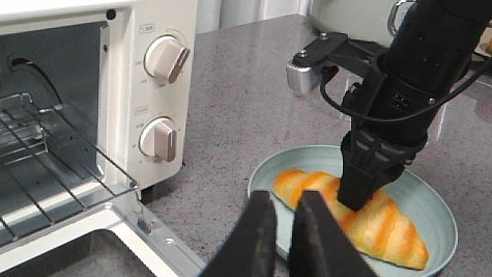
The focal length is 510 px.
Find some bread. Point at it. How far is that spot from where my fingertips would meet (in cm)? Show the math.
Where the fingertips would meet: pixel (285, 227), depth ≈ 11.6 cm
Bread: pixel (380, 231), depth ≈ 44.7 cm
Ahead = object depth − fingertip depth = 44.7 − 11.6 = 33.1 cm
Right of the fingertips ≈ 8.2 cm
Down from the fingertips ≈ 9.8 cm
Distance = √(ahead² + right² + down²) = √(33.1² + 8.2² + 9.8²) = 35.5 cm
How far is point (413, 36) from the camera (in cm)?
37.3
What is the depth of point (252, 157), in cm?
57.9
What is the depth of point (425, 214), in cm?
51.5
